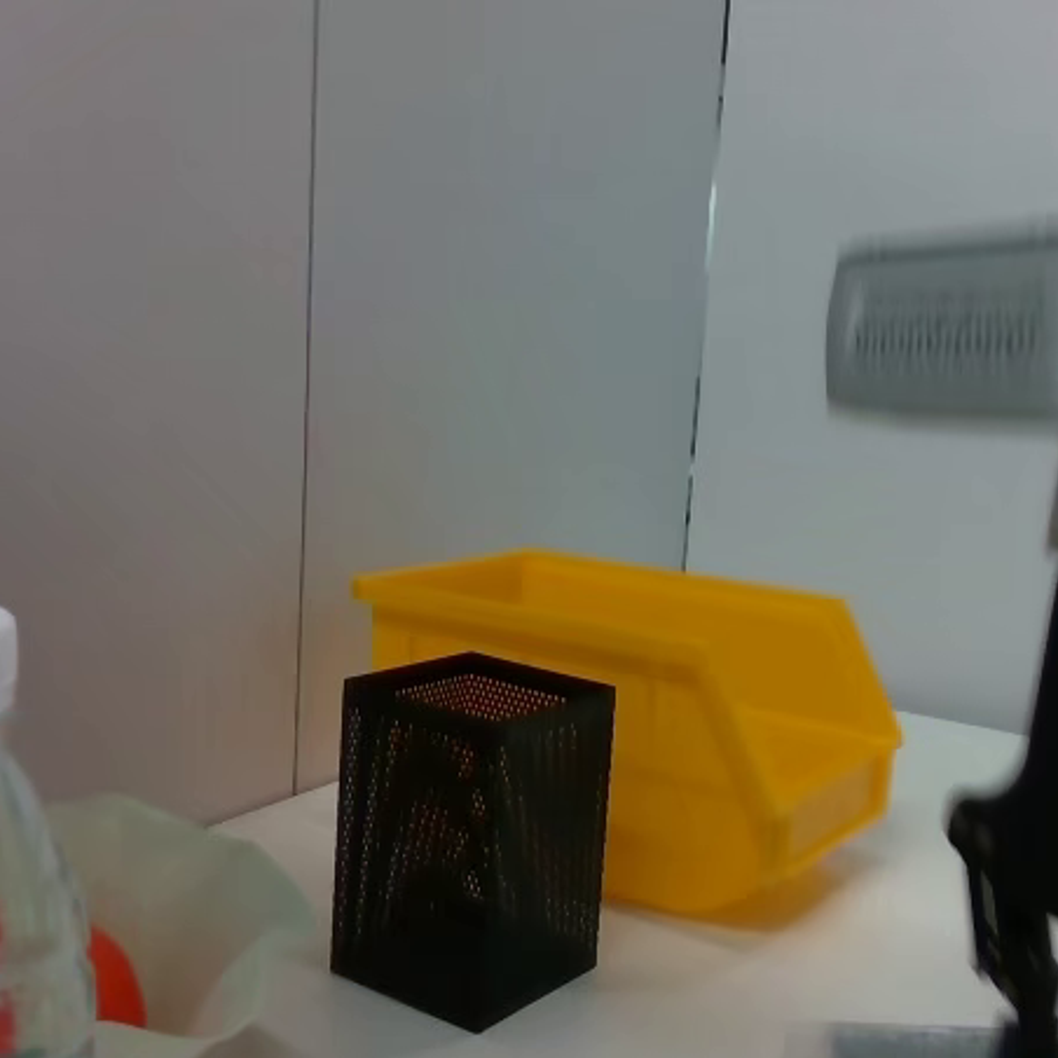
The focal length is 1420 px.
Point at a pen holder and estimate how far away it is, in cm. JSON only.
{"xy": [469, 832], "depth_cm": 47.7}
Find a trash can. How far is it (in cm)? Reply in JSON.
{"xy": [644, 729], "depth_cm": 57.6}
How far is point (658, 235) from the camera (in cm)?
94.4
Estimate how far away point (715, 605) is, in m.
0.689
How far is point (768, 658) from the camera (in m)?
0.677
